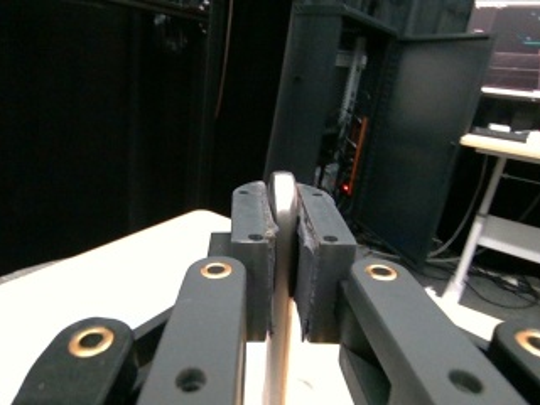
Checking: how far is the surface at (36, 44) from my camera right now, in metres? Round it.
1.04
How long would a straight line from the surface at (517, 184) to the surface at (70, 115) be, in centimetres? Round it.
182
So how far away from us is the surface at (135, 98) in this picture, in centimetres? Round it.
134
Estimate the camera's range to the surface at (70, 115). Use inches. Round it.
46
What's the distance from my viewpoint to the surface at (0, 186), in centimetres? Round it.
107
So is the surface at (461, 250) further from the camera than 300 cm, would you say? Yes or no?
no
